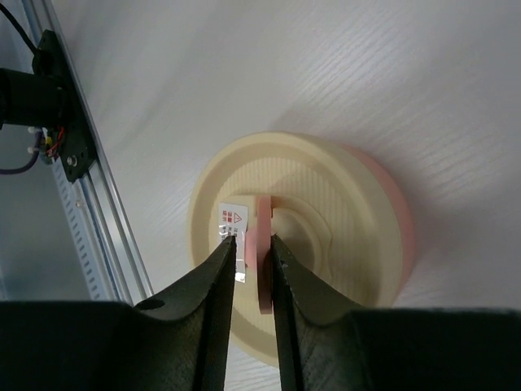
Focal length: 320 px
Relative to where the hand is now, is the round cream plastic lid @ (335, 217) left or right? right
